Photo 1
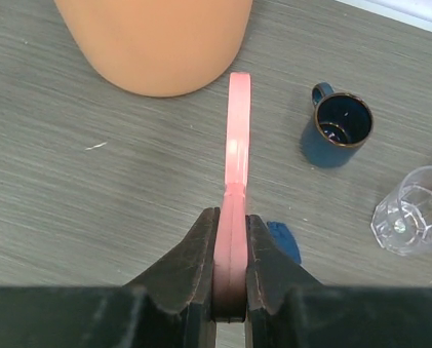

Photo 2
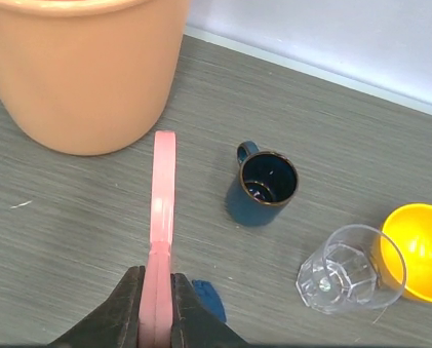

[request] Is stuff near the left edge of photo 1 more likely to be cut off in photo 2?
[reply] yes
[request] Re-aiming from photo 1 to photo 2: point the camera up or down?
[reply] up
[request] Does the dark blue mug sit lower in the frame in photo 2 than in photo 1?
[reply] yes
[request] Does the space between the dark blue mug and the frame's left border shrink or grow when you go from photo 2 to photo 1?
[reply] grow
